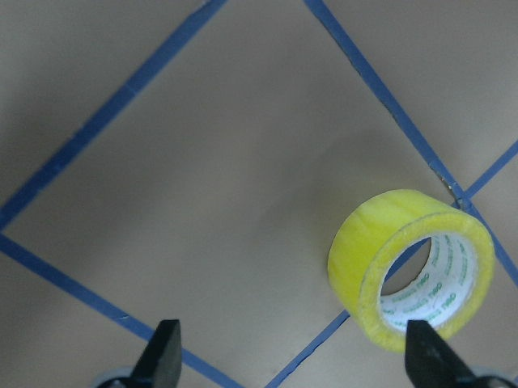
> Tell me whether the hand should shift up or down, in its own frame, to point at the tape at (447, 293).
Down
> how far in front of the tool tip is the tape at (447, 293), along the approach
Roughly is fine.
13 cm
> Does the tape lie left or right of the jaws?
Right
